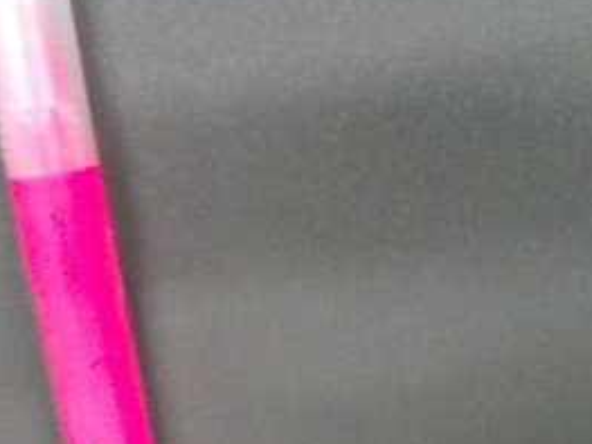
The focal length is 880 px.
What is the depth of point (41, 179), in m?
0.141
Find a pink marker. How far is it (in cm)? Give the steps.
Location: (88, 377)
Edges: (34, 313), (127, 296)
Apparent span = sqrt((127 - 34)^2 + (313 - 296)^2) = 95 px
Actual span: about 1.6 cm
Depth = focal length * actual span / apparent span = 880 * 1.6 / 95 = 14.8 cm
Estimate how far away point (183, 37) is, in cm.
14.6
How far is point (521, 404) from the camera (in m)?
0.167
